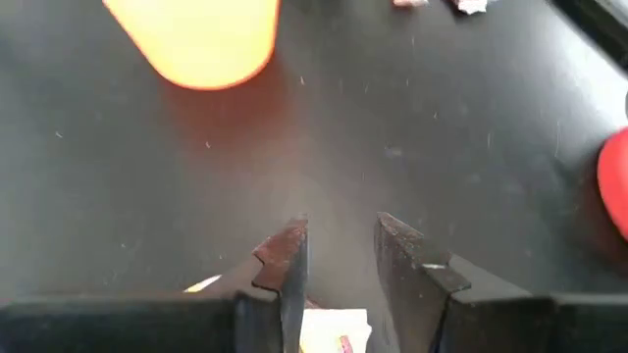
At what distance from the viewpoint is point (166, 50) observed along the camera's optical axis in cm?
21.1

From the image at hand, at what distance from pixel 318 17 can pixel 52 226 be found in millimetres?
275

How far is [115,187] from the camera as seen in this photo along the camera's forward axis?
224 millimetres

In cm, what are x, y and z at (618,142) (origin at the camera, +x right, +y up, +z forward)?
(23.4, 2.5, 24.1)

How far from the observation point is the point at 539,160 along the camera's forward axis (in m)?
0.244

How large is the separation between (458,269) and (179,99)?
25.2 centimetres

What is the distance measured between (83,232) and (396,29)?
30.5 cm

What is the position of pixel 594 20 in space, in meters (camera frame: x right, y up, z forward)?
(0.281, 0.154, 0.315)

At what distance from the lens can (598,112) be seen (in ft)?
0.872

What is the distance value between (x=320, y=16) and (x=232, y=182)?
0.616 ft

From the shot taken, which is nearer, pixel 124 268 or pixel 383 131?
pixel 124 268

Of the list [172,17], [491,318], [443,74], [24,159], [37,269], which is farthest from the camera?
[443,74]

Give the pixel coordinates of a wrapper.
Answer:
[334, 331]

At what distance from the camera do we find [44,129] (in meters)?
0.243

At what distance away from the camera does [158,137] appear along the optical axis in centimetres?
24.3

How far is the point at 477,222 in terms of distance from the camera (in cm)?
22.1

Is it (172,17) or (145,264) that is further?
(145,264)

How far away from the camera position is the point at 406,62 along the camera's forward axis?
283 mm
